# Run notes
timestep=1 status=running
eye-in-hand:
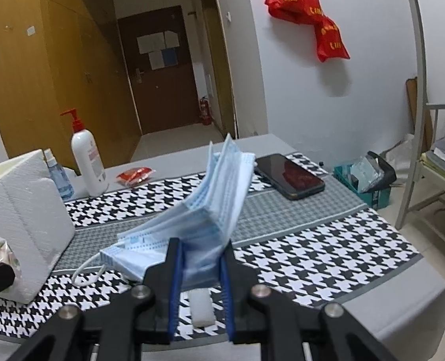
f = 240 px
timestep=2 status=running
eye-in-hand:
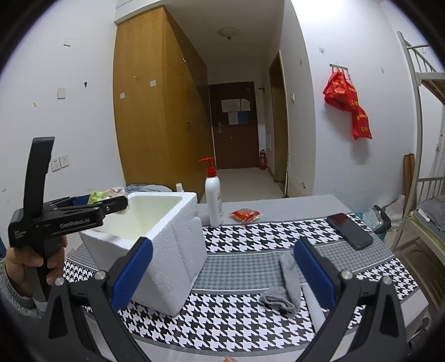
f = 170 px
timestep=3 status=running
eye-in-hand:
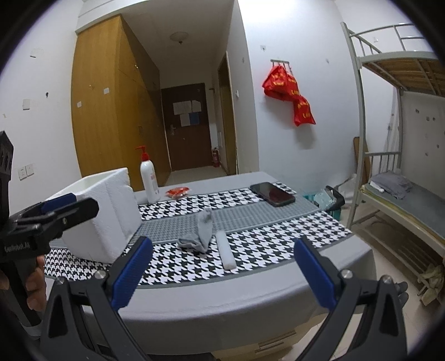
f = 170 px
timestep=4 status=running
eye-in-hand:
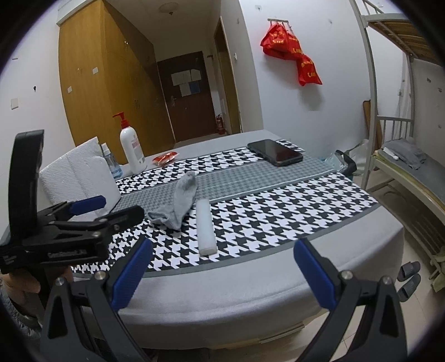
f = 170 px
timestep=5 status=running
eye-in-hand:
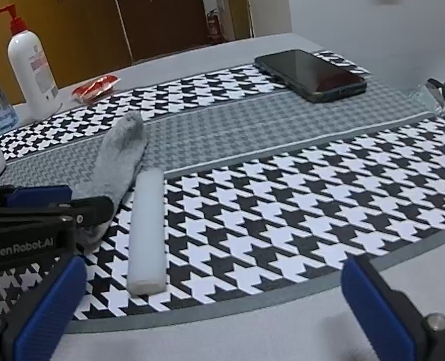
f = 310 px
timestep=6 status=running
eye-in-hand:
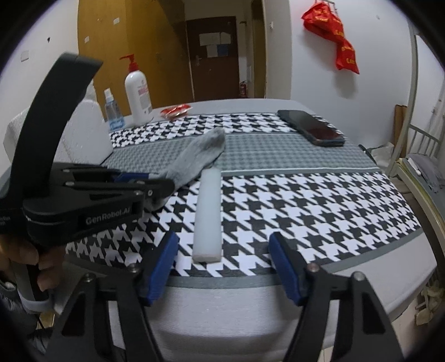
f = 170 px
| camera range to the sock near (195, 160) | 20 cm |
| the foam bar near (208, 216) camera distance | 14 cm |
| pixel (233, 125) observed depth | 32 cm |
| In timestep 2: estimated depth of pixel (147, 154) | 149 cm |
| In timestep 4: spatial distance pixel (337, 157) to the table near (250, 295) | 170 cm |
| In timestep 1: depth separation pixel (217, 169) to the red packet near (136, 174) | 38 cm |
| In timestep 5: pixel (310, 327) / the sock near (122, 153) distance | 20 cm |
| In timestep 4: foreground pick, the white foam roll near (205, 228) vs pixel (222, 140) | the white foam roll near (205, 228) |
